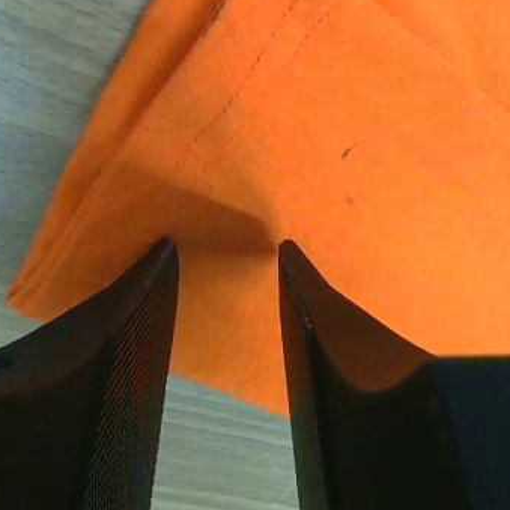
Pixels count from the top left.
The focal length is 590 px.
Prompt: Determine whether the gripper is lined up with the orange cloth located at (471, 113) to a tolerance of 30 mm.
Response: Nope

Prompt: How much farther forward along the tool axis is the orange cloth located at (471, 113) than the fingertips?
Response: 34 mm

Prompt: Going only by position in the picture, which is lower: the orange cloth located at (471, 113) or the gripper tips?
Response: The gripper tips

